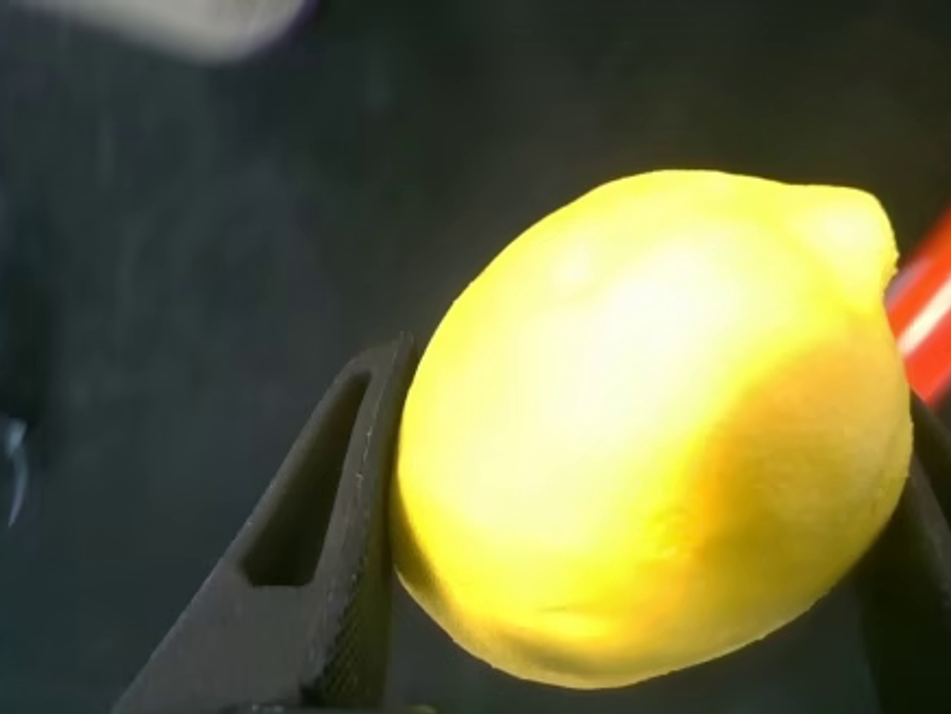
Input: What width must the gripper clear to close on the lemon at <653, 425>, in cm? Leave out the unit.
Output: 6.3
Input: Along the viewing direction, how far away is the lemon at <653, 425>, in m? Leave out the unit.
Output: 0.071
